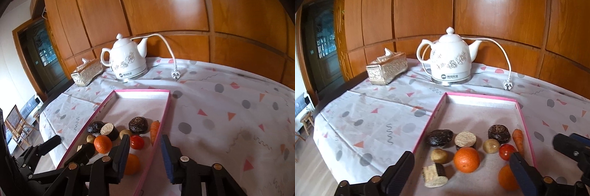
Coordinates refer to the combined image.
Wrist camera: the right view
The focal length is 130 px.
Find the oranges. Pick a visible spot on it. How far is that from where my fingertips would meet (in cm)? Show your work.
Where the fingertips would meet: at (460, 149), depth ≈ 13.1 cm
Oranges: at (466, 159), depth ≈ 17.1 cm
Ahead = object depth - fingertip depth = 17.1 - 13.1 = 4.0 cm
Right of the fingertips ≈ 0.7 cm
Down from the fingertips ≈ 2.6 cm
Distance = √(ahead² + right² + down²) = √(4.0² + 0.7² + 2.6²) = 4.8 cm
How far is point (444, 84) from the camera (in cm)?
44.3
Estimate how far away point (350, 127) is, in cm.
25.8
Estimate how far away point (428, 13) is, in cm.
46.0
